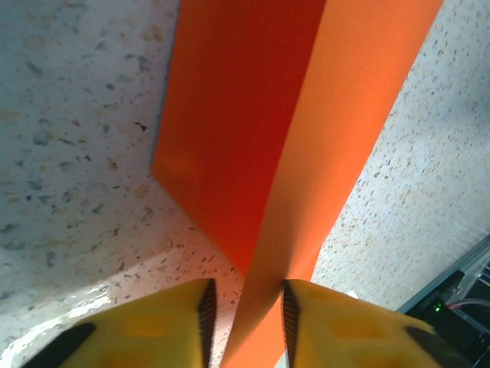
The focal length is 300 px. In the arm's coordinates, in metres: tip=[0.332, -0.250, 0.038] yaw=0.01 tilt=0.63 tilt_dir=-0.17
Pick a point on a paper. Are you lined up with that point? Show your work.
Paper: pixel (245, 115)
Spot straight below the gripper: (248, 293)
Gap right in the image ~ 0.000 m
Gap up in the image ~ 0.057 m
Image right, in the arm's axes = (cos(yaw), sin(yaw)) = (cos(0.01), sin(0.01)) = (1.000, 0.010)
Image up, in the arm's axes = (-sin(yaw), cos(yaw)) = (-0.010, 1.000)
Move = gap right * image right + gap up * image up = 0.000 * (1.000, 0.010) + 0.057 * (-0.010, 1.000) = (-0.001, 0.057) m
New position = tip + move = (0.332, -0.250) + (-0.001, 0.057) = (0.331, -0.193) m
Distance to move = sqrt((-0.001)**2 + 0.057**2) = 0.057 m
Lined up (within 0.02 m)? 0.057 >= 0.02, so no
